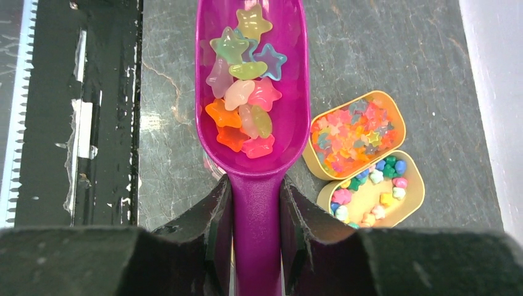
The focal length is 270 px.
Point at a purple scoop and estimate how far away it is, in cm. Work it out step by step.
Position in the image: (256, 174)
Edge pixels: (203, 148), (303, 148)
Size in pixels = 303 - 203 = 100 px
True size ~ 4.9 cm
Depth = focal length * true size / size in pixels = 270 * 4.9 / 100 = 13.2 cm
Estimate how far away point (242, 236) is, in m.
0.122
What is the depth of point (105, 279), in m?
0.030
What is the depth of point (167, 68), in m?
0.374
